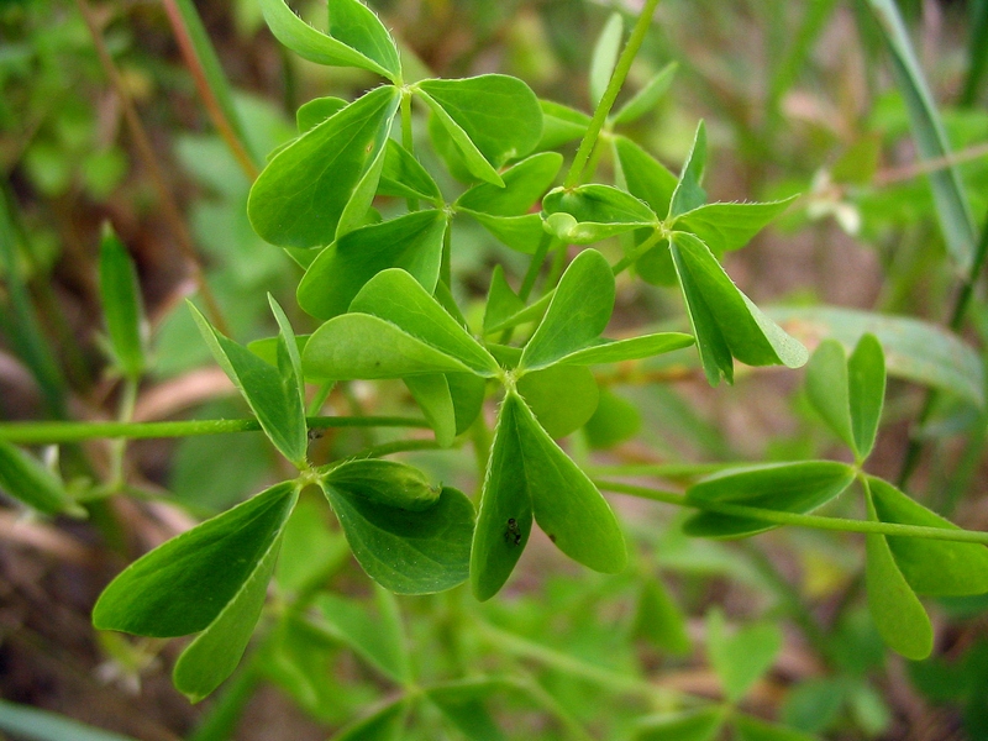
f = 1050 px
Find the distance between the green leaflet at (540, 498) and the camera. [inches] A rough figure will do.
~3 inches
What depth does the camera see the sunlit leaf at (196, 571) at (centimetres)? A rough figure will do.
~8 centimetres
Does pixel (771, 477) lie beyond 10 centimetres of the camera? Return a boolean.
False
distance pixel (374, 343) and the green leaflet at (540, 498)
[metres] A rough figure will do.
~0.02 metres
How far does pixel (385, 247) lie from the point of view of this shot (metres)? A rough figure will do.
~0.08 metres
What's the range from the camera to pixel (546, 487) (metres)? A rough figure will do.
~0.08 metres
